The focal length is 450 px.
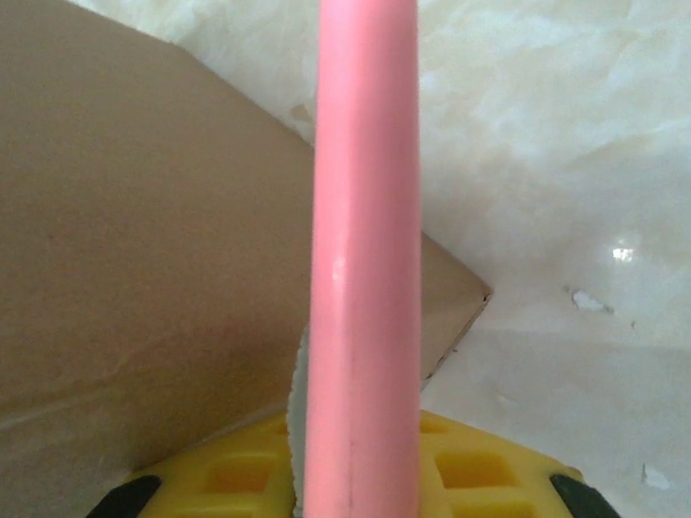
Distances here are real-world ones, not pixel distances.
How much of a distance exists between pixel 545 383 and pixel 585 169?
0.07 m

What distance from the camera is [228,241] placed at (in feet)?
0.29

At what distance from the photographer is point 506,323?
6.15 inches

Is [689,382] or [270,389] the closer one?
[270,389]

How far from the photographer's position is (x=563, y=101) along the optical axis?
143 mm

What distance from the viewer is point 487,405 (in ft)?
0.53

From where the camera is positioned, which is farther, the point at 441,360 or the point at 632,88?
the point at 441,360

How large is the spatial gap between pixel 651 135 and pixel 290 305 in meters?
0.12

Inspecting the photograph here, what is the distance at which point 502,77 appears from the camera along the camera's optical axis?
0.15m

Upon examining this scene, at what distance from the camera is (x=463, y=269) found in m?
0.16

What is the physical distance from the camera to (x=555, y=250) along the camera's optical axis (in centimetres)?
14.6

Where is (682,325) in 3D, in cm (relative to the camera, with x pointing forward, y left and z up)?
(12.7, -9.6, -1.9)

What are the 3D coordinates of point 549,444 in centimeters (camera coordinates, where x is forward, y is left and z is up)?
(14.9, -6.8, -6.2)

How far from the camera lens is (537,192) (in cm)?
14.9

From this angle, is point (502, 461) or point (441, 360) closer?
point (502, 461)

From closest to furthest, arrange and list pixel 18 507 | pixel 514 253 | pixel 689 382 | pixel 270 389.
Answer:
pixel 18 507 < pixel 270 389 < pixel 689 382 < pixel 514 253

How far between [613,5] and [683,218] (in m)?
0.07

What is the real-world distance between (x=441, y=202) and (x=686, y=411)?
9.9 cm

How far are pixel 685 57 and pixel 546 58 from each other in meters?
0.04

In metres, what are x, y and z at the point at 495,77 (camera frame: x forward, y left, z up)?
(0.155, -0.052, 0.063)

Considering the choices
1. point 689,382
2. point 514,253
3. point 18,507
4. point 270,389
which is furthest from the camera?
point 514,253

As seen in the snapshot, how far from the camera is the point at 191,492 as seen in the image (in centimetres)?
6.2
